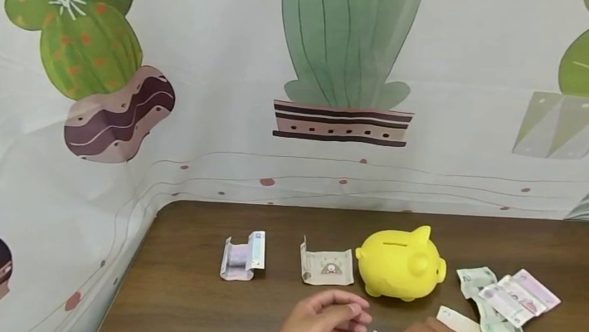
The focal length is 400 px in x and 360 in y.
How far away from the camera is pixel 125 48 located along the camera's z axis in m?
0.451

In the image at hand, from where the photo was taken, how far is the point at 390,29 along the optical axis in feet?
1.434

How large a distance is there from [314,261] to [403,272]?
0.524ft

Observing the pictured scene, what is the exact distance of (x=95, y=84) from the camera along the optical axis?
1.468 ft

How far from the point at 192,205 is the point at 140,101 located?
0.936 feet

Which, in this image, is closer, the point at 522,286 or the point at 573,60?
the point at 573,60

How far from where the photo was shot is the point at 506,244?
25.97 inches

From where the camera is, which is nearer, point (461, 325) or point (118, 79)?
point (118, 79)

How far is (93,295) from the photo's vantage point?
0.548 meters

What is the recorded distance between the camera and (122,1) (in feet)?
1.369

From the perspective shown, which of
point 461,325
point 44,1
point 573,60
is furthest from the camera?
point 461,325

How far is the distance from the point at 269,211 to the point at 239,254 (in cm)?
11.5

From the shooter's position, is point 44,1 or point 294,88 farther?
point 294,88

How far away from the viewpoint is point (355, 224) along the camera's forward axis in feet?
2.287

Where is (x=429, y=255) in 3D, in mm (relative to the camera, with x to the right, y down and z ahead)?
(178, 131, 526)

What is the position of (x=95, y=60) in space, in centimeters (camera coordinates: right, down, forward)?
(-21.6, -12.8, 43.0)

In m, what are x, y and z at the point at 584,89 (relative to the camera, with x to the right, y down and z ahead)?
(0.342, -0.100, 0.467)

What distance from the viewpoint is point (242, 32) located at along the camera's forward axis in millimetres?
468

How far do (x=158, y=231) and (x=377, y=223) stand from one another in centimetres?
38.5

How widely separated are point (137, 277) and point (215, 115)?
30.9cm

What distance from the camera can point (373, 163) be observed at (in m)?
0.612

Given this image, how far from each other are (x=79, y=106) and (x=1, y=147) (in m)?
0.093

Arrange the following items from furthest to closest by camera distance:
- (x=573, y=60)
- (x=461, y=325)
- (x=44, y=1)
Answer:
(x=461, y=325), (x=573, y=60), (x=44, y=1)
